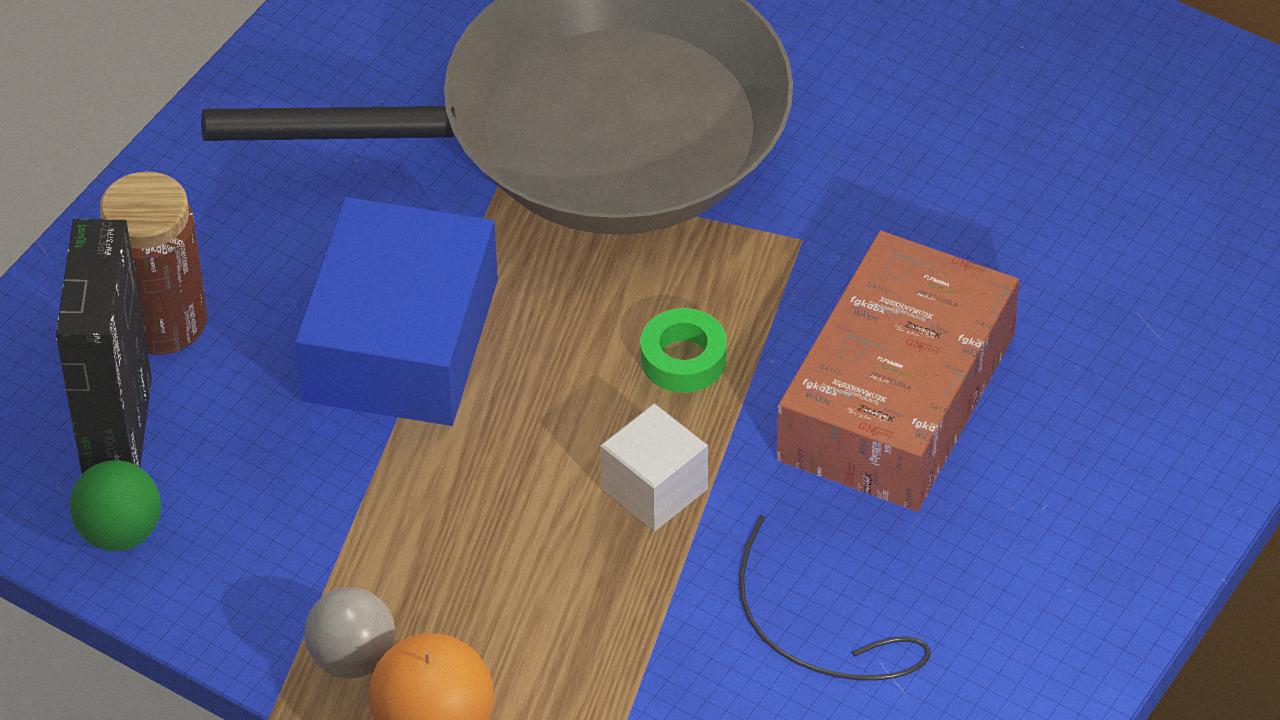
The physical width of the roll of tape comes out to 6 cm.
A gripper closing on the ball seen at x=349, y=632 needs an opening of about 5 cm.
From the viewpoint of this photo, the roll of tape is 280 cm away.
